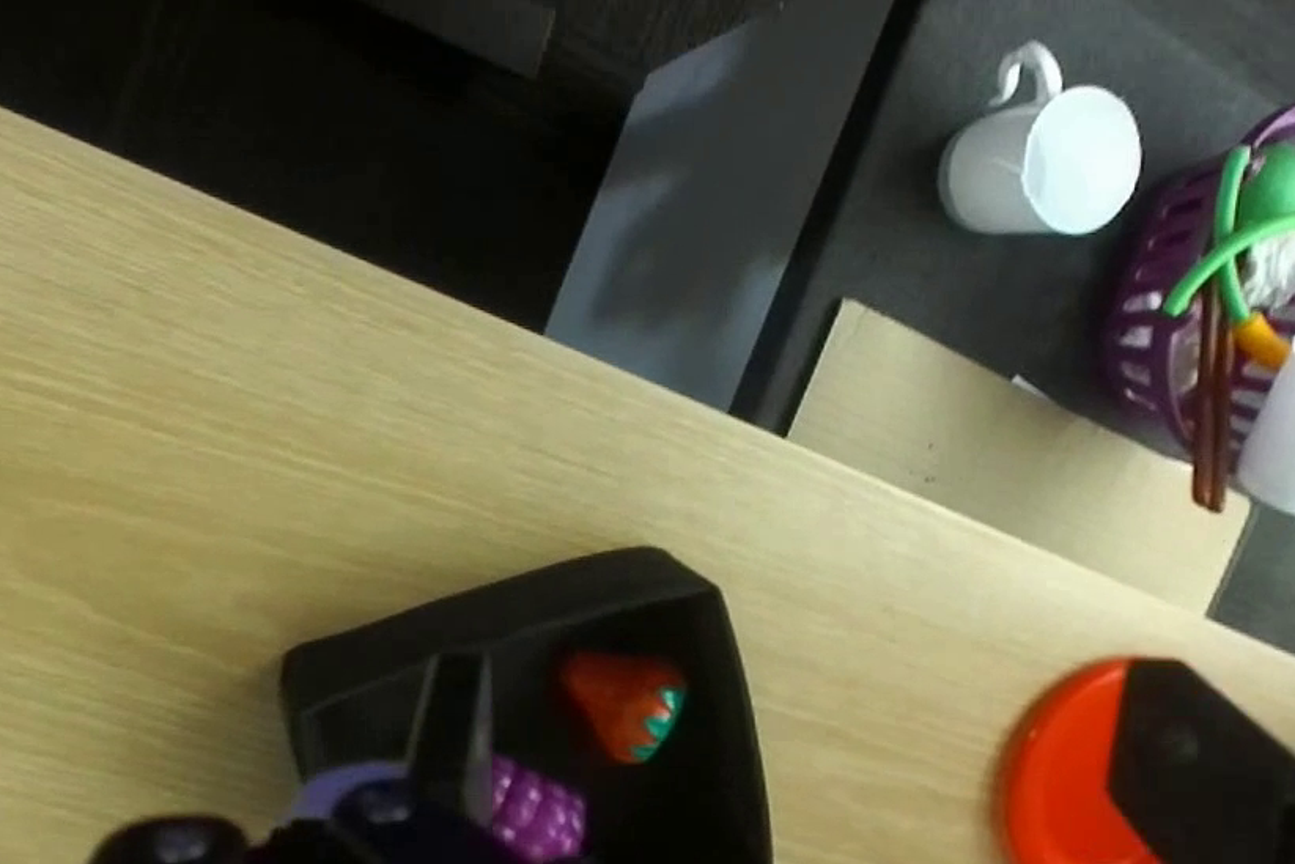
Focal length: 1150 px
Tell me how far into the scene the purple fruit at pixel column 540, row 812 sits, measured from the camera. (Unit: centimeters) 45.8 cm
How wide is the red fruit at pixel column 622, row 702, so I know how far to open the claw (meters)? 0.044 m
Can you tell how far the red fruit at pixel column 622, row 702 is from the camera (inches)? 17.9 in
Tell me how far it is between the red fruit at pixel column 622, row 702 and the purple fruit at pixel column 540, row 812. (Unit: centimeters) 5.5 cm
